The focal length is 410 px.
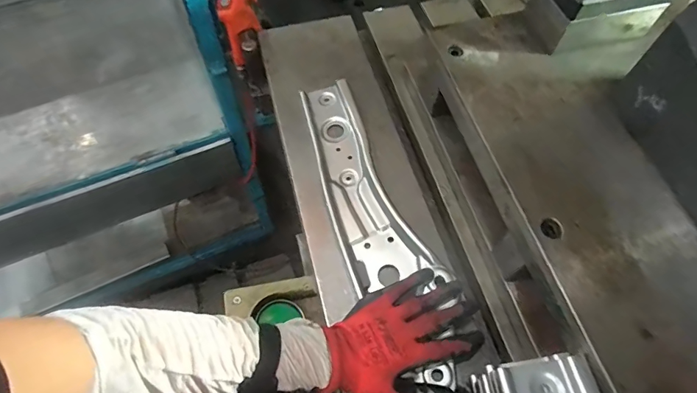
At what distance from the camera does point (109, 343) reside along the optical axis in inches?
12.06

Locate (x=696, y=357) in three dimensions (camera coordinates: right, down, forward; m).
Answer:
(0.291, 0.134, 0.350)

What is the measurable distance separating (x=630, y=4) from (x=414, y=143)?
30.5cm

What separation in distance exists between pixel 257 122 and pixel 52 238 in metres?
0.54

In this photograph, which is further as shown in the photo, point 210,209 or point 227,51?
point 210,209

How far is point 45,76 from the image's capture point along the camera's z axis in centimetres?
99.2

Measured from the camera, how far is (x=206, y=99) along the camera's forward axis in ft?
3.19

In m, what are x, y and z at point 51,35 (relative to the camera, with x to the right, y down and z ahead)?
(-0.766, -0.414, 1.039)

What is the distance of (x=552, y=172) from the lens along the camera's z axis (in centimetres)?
42.9

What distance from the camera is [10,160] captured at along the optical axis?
886 millimetres

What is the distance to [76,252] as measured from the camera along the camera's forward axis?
1348mm

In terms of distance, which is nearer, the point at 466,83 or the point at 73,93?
the point at 466,83

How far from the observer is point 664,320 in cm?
36.0

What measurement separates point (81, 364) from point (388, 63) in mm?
575

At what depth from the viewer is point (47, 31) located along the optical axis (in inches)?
40.79

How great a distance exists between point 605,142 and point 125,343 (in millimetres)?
500

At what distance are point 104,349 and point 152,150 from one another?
2.243ft

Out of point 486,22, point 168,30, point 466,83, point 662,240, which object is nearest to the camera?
point 662,240

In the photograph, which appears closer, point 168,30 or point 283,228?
point 168,30

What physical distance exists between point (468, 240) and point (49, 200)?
833mm

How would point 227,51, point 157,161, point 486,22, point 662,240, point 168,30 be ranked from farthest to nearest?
1. point 168,30
2. point 157,161
3. point 227,51
4. point 486,22
5. point 662,240

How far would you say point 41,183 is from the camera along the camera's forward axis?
86.4cm

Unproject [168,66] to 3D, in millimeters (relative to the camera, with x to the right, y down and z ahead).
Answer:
(-455, -328, 1025)
